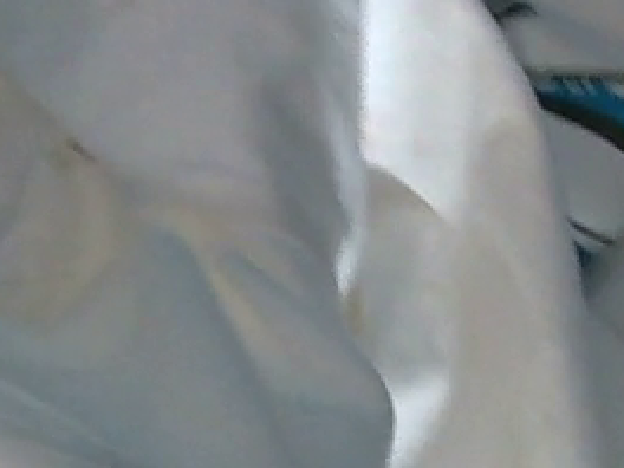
Distance of the spot at (471, 464) from camera < 16 centimeters? Return JSON.
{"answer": false}
What's the as-the-crow-flies distance from the spot at (509, 386) to the spot at (575, 159), in centimetres? Return JSON.
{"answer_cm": 8.3}
does the camera sit more than 20 centimeters from the spot at (443, 421)
Return JSON.
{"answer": true}
Is the spot at (400, 256) nearer than 50 centimeters to the camera or not? Return JSON.
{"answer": true}
Pick the farther one: the spot at (509, 386) or the spot at (575, 159). Return JSON.
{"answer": "spot at (575, 159)"}
In three-dimensional space, how far apart are the spot at (400, 256) and the spot at (471, 464), in centimetres? Return JSON.
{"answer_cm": 5.8}
Depth of the spot at (568, 145) from the viewer, in centimetres? Return JSON.
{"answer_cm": 27.5}
Range to the spot at (504, 161), in centimetres? Return JSON.
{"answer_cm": 24.1}
